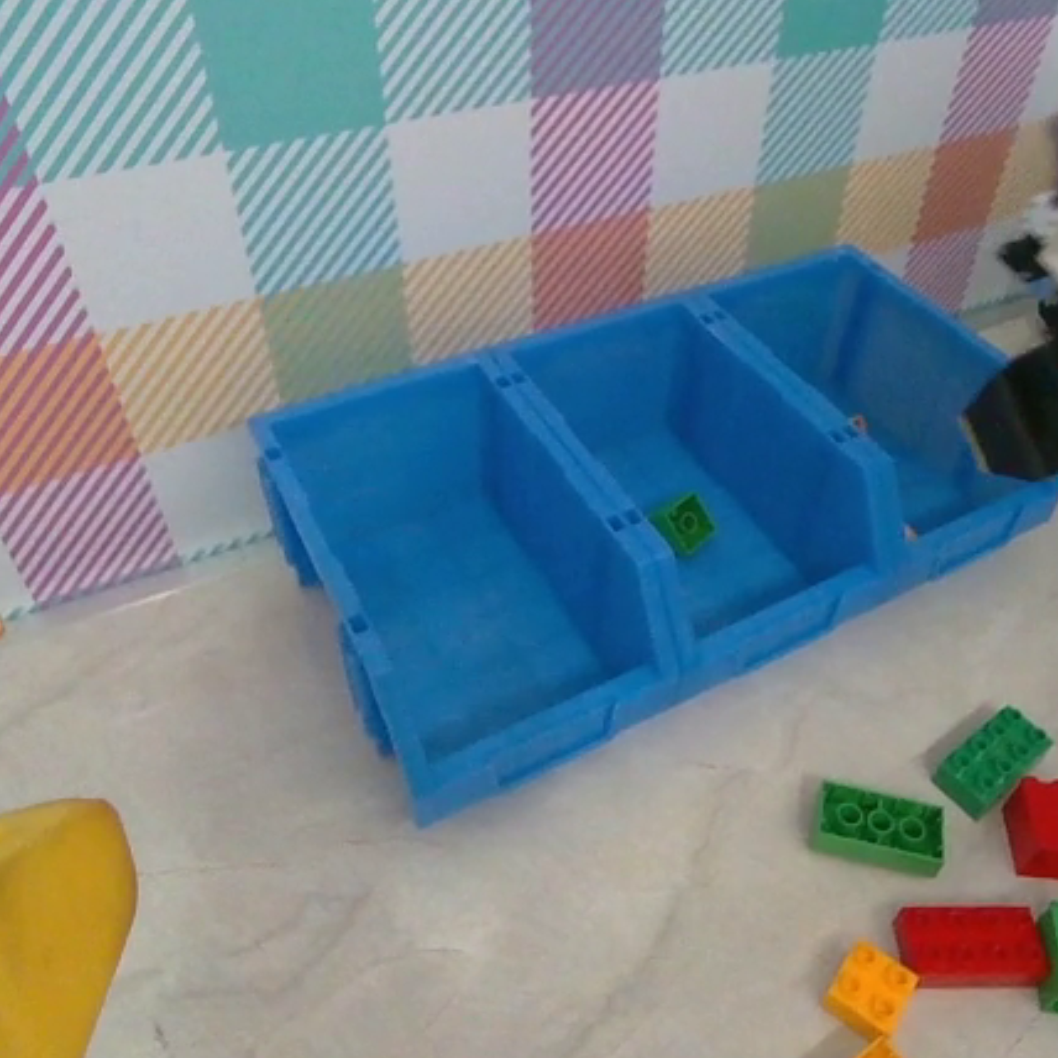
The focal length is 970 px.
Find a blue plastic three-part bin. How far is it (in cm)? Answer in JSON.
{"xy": [463, 500], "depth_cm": 66.4}
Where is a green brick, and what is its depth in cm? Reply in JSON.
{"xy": [859, 826], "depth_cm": 49.6}
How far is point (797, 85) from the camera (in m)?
0.65
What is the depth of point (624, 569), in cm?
51.1
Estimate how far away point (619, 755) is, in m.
0.54
